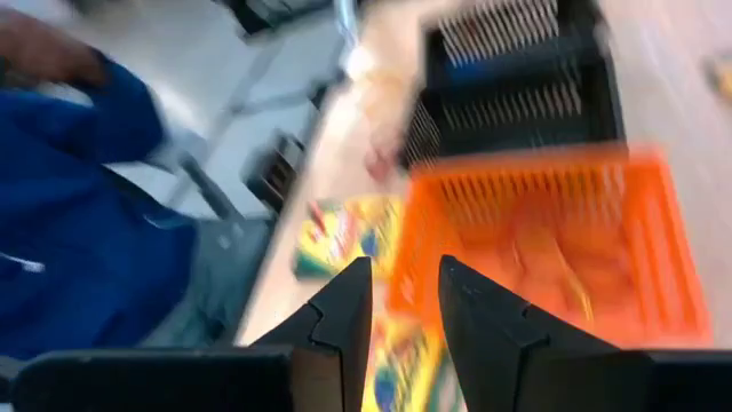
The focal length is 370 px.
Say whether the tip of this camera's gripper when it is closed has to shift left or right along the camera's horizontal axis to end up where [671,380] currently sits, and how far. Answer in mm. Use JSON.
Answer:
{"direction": "right", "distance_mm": 18}

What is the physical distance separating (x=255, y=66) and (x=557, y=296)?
3.02 metres

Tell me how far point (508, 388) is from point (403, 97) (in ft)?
1.35

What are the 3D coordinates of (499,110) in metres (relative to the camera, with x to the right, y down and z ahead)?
(0.121, -0.090, 0.339)

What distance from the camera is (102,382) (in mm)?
35

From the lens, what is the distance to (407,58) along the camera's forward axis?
49.1 cm

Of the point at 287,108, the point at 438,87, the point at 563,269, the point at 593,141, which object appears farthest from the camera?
the point at 287,108

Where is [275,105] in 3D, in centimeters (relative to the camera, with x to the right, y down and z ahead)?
(-58.5, -64.4, 232.9)

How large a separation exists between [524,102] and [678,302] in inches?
8.16

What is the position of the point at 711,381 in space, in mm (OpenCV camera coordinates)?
(32, 16, 35)

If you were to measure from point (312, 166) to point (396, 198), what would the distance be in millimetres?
130

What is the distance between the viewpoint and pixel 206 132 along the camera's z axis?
2492 mm

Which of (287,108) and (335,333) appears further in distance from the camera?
(287,108)

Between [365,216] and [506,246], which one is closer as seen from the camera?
[506,246]

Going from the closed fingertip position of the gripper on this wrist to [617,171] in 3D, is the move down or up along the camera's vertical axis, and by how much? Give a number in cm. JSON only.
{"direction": "up", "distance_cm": 4.1}

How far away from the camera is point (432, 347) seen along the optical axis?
248 millimetres

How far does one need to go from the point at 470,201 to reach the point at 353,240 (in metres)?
0.10

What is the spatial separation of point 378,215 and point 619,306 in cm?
18.9

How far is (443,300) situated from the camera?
0.10 m

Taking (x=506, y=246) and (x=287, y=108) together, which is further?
(x=287, y=108)

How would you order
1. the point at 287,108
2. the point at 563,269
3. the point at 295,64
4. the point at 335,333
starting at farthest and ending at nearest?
1. the point at 295,64
2. the point at 287,108
3. the point at 563,269
4. the point at 335,333

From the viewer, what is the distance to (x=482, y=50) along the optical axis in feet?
1.37

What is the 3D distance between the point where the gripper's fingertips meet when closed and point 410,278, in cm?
14.3

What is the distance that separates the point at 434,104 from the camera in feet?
1.15

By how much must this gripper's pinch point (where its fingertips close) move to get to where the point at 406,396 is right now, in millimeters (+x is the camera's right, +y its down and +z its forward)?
(14, 101, 124)

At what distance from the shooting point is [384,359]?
253mm

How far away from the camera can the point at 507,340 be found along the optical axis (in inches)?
2.48
